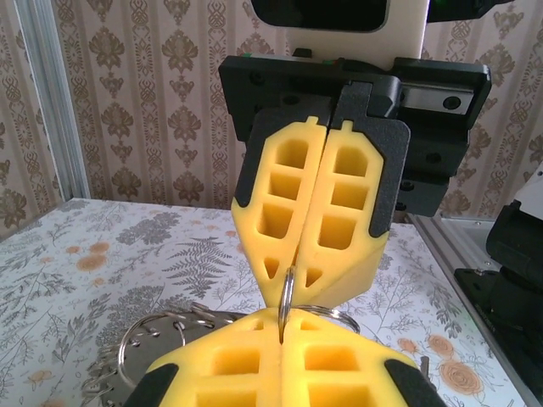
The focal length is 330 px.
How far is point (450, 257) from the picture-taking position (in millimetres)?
548

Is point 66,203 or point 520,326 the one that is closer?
point 520,326

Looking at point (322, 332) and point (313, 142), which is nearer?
point (322, 332)

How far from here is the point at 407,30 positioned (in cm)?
11.0

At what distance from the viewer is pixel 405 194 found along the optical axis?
0.151 m

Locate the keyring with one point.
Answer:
(157, 335)

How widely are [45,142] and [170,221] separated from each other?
314mm

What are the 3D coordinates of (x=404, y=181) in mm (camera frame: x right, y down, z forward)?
(57, -10, 145)

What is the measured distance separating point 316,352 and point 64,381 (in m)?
0.352

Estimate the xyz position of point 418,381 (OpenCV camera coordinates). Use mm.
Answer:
(25, 31, 57)

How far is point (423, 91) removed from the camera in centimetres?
12.3

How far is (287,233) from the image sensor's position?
0.103m

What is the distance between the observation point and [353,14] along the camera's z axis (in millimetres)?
106

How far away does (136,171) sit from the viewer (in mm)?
722

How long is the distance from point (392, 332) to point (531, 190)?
221 mm

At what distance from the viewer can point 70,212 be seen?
636 mm

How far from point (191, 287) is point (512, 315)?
1.318 feet

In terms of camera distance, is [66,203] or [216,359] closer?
[216,359]
